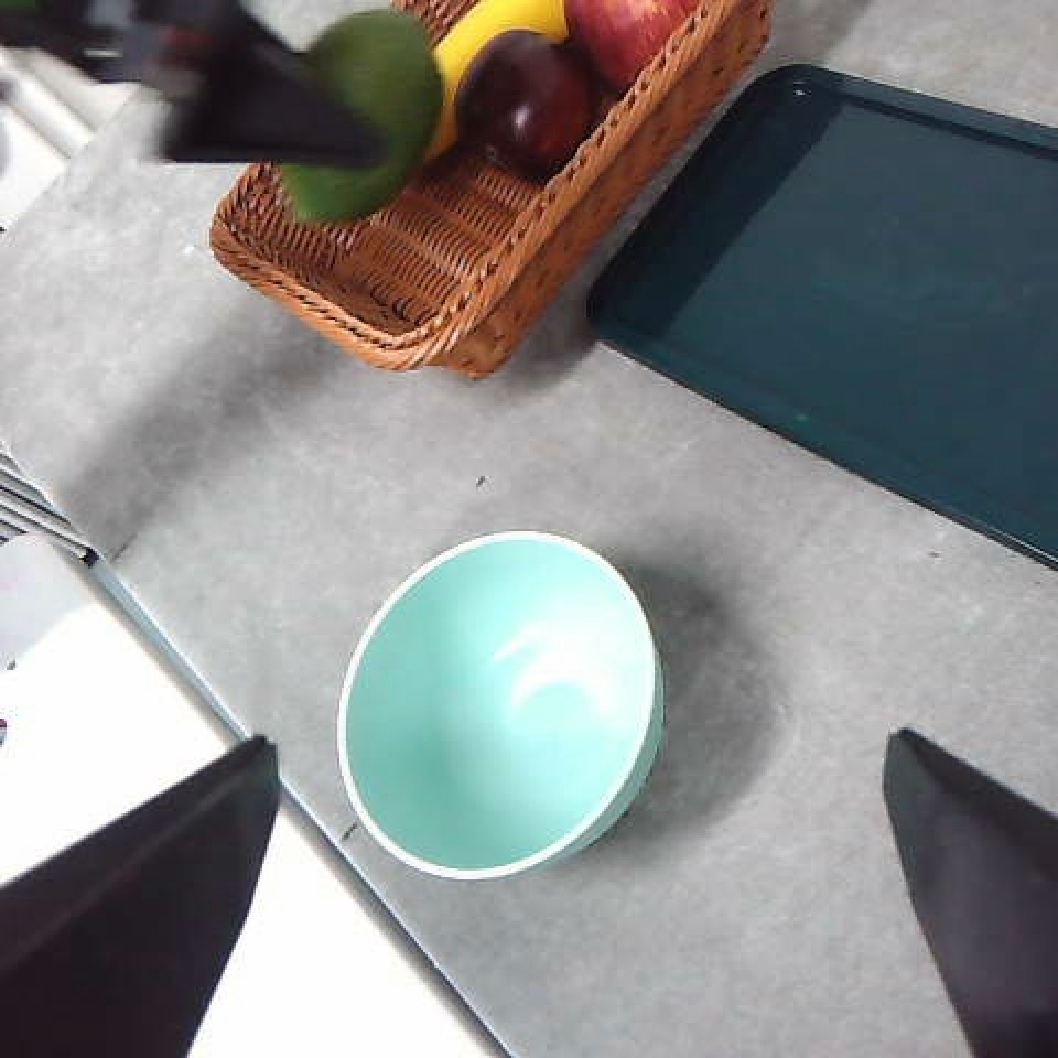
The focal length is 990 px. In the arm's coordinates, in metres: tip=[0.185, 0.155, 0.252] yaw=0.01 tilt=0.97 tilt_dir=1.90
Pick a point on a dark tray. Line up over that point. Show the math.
Dark tray: pixel (940, 309)
Going straight down, the gripper lands at: (895, 975)
Offset right in the picture ≈ 0.055 m
Offset up in the picture ≈ 0.235 m
Picture right, in the arm's axes = (cos(yaw), sin(yaw)) = (cos(0.01), sin(0.01)) = (1.000, 0.010)
Picture up, in the arm's axes = (-sin(yaw), cos(yaw)) = (-0.010, 1.000)
Move = offset right · picture right + offset up · picture up = 0.055 · (1.000, 0.010) + 0.235 · (-0.010, 1.000) = (0.053, 0.236) m
New position = tip + move = (0.185, 0.155) + (0.053, 0.236) = (0.238, 0.391) m
Distance to move = √(0.053² + 0.236²) = 0.242 m
Lined up before moving (within 0.02 m)? 0.242 ≥ 0.02, so no
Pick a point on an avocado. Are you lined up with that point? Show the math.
Avocado: pixel (369, 100)
Going straight down, the gripper lands at: (895, 975)
Offset right in the picture ≈ -0.147 m
Offset up in the picture ≈ 0.332 m
Picture right, in the arm's axes = (cos(yaw), sin(yaw)) = (cos(0.01), sin(0.01)) = (1.000, 0.010)
Picture up, in the arm's axes = (-sin(yaw), cos(yaw)) = (-0.010, 1.000)
Move = offset right · picture right + offset up · picture up = -0.147 · (1.000, 0.010) + 0.332 · (-0.010, 1.000) = (-0.150, 0.331) m
New position = tip + move = (0.185, 0.155) + (-0.150, 0.331) = (0.035, 0.486) m
Distance to move = √((-0.150)² + 0.331²) = 0.363 m
Lined up (within 0.02 m)? 0.363 ≥ 0.02, so no
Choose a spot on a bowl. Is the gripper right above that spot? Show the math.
Bowl: pixel (501, 706)
Going straight down, the gripper lands at: (895, 975)
Offset right in the picture ≈ -0.135 m
Offset up in the picture ≈ 0.100 m
Picture right, in the arm's axes = (cos(yaw), sin(yaw)) = (cos(0.01), sin(0.01)) = (1.000, 0.010)
Picture up, in the arm's axes = (-sin(yaw), cos(yaw)) = (-0.010, 1.000)
Move = offset right · picture right + offset up · picture up = -0.135 · (1.000, 0.010) + 0.100 · (-0.010, 1.000) = (-0.136, 0.099) m
New position = tip + move = (0.185, 0.155) + (-0.136, 0.099) = (0.049, 0.254) m
Distance to move = √((-0.136)² + 0.099²) = 0.168 m
Lined up (within 0.02 m)? 0.168 ≥ 0.02, so no
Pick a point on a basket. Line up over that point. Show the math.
Basket: pixel (457, 245)
Going straight down, the gripper lands at: (895, 975)
Offset right in the picture ≈ -0.164 m
Offset up in the picture ≈ 0.352 m
Picture right, in the arm's axes = (cos(yaw), sin(yaw)) = (cos(0.01), sin(0.01)) = (1.000, 0.010)
Picture up, in the arm's axes = (-sin(yaw), cos(yaw)) = (-0.010, 1.000)
Move = offset right · picture right + offset up · picture up = -0.164 · (1.000, 0.010) + 0.352 · (-0.010, 1.000) = (-0.168, 0.350) m
New position = tip + move = (0.185, 0.155) + (-0.168, 0.350) = (0.017, 0.505) m
Distance to move = √((-0.168)² + 0.350²) = 0.388 m
Lined up before moving (within 0.02 m)? 0.388 ≥ 0.02, so no
